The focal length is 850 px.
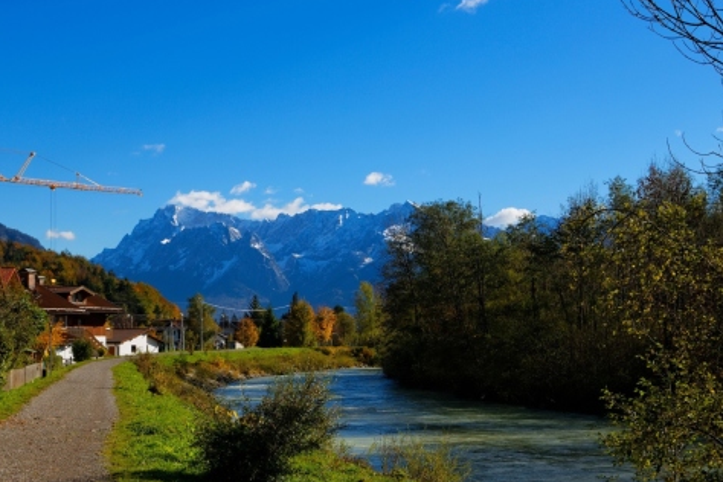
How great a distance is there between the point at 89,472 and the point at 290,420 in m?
4.24

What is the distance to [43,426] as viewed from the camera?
22.9 m

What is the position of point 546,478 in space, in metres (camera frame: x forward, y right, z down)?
(23.00, 4.91, 6.33)

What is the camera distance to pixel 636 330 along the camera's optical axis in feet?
46.2

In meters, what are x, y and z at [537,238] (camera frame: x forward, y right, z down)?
(56.64, 11.41, -0.12)

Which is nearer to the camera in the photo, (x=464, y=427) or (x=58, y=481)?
(x=58, y=481)

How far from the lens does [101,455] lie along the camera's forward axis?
57.5ft

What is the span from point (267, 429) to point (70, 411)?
16056 mm

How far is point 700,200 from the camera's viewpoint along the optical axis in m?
13.4

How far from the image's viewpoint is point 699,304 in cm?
1383

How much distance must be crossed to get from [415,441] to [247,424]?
14.9 m

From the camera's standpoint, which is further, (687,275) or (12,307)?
(12,307)

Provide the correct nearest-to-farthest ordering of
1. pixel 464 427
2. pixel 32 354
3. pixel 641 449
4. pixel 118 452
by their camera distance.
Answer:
1. pixel 641 449
2. pixel 118 452
3. pixel 464 427
4. pixel 32 354

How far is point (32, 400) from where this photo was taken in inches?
1256

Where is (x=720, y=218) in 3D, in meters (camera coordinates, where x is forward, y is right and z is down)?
(32.69, 13.22, -0.79)

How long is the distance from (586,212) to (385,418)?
28128mm

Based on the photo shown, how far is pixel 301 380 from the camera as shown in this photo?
48.2 ft

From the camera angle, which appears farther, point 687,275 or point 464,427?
point 464,427

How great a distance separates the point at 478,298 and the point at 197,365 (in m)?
26.7

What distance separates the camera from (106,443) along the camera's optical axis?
19.6m

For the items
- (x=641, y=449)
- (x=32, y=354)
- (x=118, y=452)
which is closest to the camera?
(x=641, y=449)

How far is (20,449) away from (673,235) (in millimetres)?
13881

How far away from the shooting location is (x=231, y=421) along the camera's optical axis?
14.8 m
